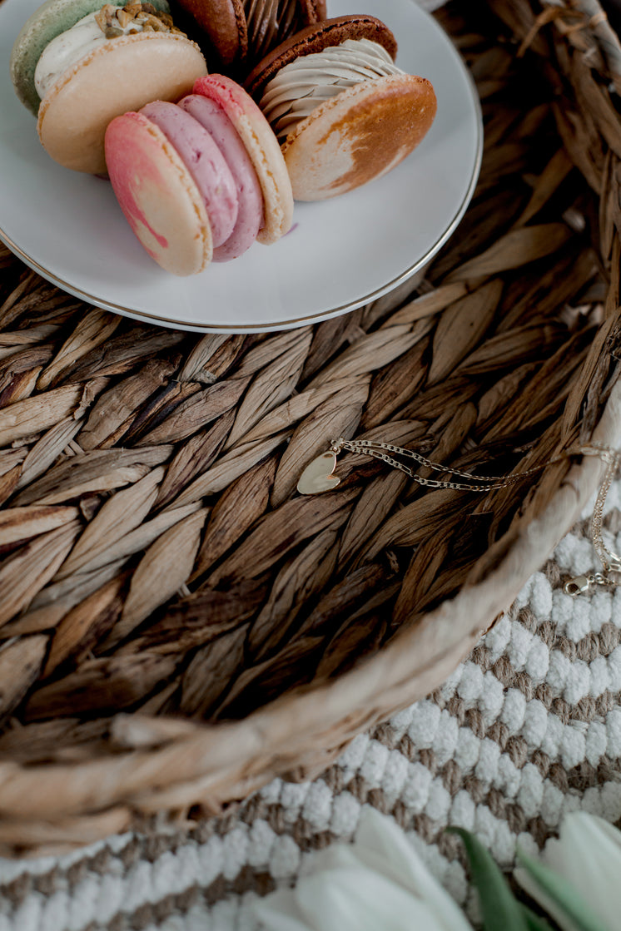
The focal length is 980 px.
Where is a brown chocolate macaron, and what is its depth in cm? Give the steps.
Pixel: (342, 104)
Edge pixels: (325, 21), (356, 186)
Size in the image = √((356 − 325)² + (186 − 21)²) = 168 px
Real size ≈ 4.6 cm
Depth = focal length × real size ÷ size in the image = 980 × 4.6 ÷ 168 = 26.8 cm
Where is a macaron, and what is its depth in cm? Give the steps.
Pixel: (201, 177)
Edge pixels: (150, 102), (246, 248)
Size in the image = √((246 − 150)² + (248 − 102)²) = 175 px
Real size ≈ 4.4 cm
Depth = focal length × real size ÷ size in the image = 980 × 4.4 ÷ 175 = 24.6 cm
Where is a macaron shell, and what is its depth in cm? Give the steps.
Pixel: (114, 92)
Edge pixels: (43, 145), (190, 40)
Size in the image = √((190 − 43)² + (145 − 40)²) = 181 px
Real size ≈ 4.6 cm
Depth = focal length × real size ÷ size in the image = 980 × 4.6 ÷ 181 = 24.9 cm
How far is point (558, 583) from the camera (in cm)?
28.9
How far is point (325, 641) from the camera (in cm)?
25.1
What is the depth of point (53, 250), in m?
0.266
